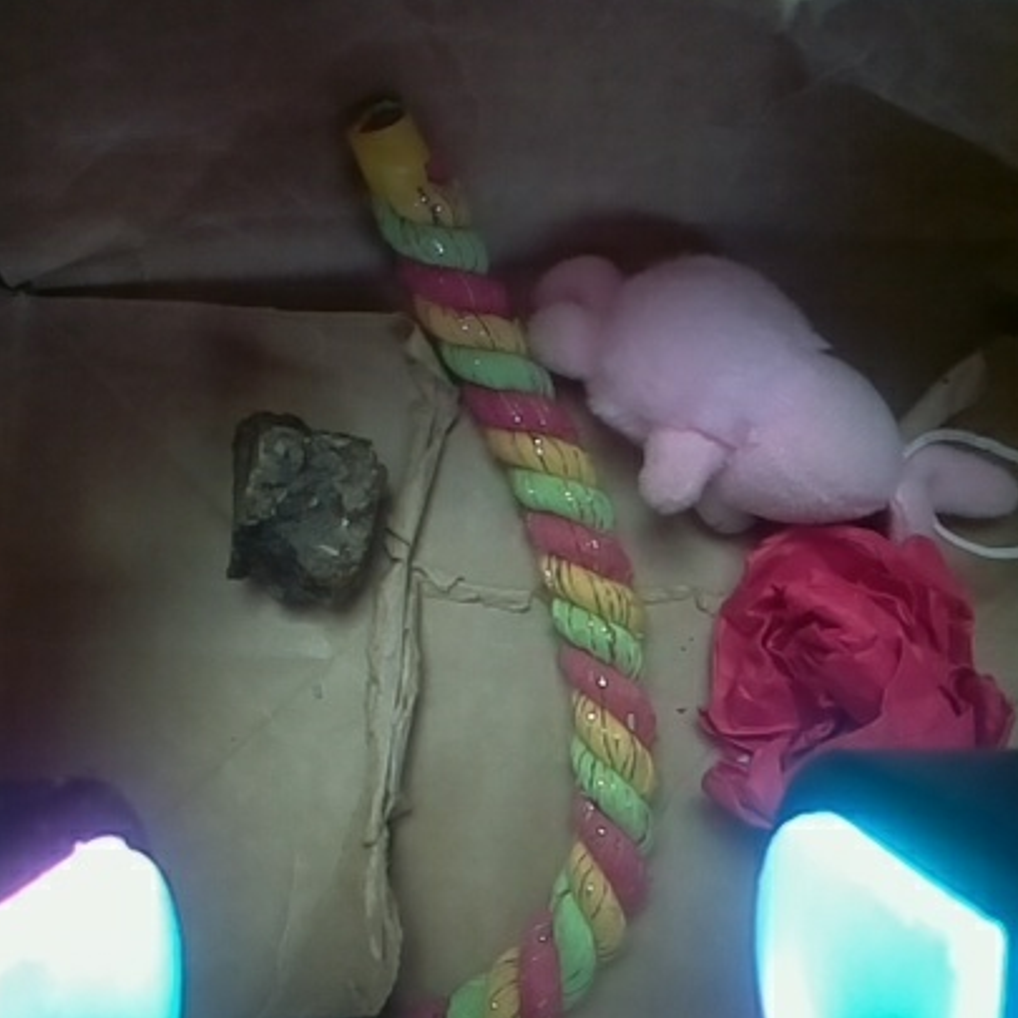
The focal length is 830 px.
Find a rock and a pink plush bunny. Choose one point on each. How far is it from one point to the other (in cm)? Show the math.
Rock: pixel (307, 488), depth ≈ 15.6 cm
Pink plush bunny: pixel (692, 353), depth ≈ 15.9 cm
Gap in the image plane ≈ 7.8 cm
Depth gap = 15.9 - 15.6 = 0.3 cm
Straight-line distance = √(gap in the image plane² + depth gap²) = √(7.8² + 0.3²) = 7.8 cm
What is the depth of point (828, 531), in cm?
16.2
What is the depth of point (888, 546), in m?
0.16
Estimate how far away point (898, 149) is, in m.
0.15
